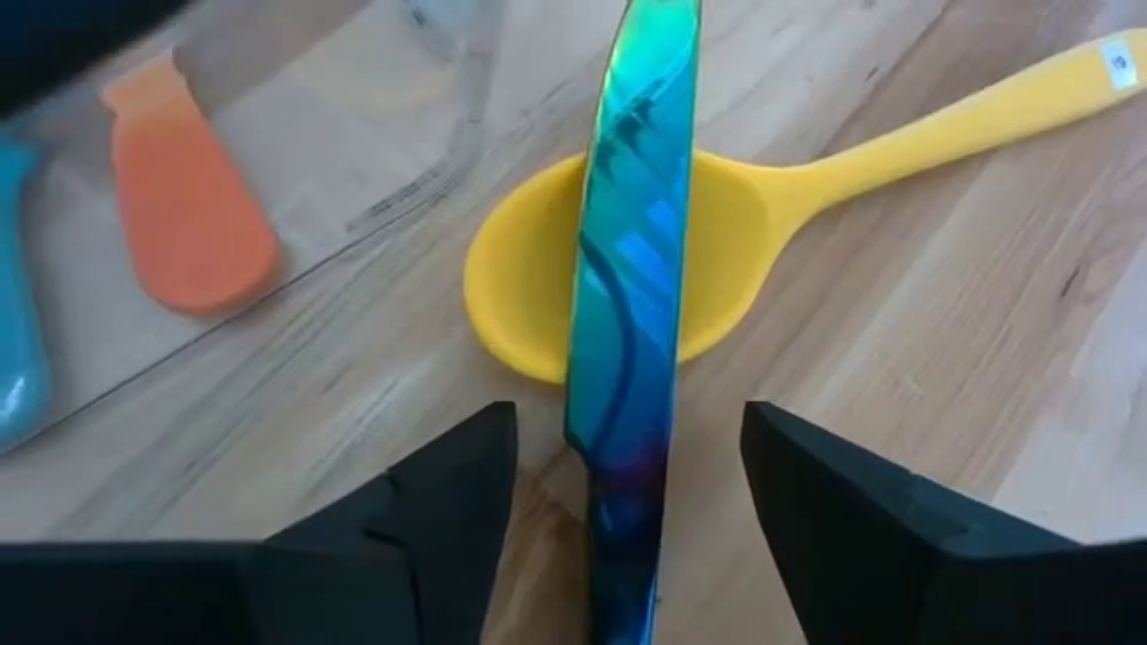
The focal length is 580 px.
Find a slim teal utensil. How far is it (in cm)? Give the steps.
Location: (635, 205)
Edges: (571, 316), (679, 324)
Span in the image = √((679 - 571)² + (324 - 316)²) = 108 px
True span ≈ 1.5 cm
Depth = focal length × true span / span in the image = 580 × 1.5 / 108 = 8.1 cm
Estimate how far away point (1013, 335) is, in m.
0.112
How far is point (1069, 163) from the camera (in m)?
0.122
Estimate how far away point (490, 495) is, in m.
0.086
